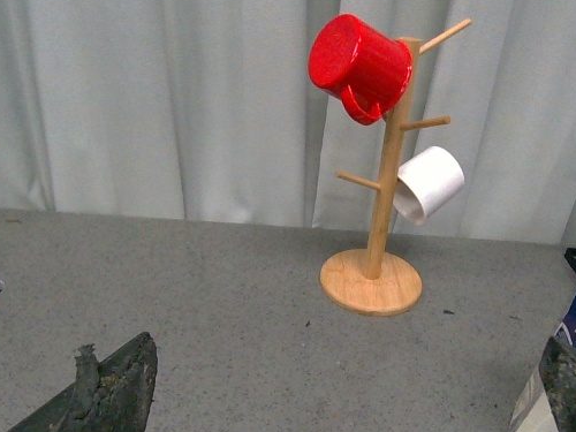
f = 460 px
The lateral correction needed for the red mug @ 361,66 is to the right.
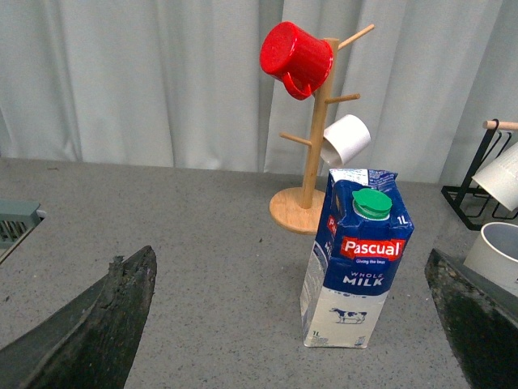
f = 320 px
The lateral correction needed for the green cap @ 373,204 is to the right.
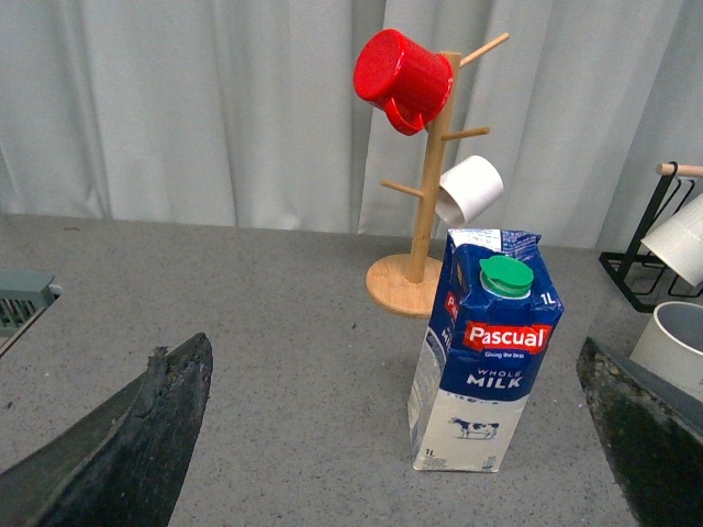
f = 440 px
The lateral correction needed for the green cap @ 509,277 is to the right.
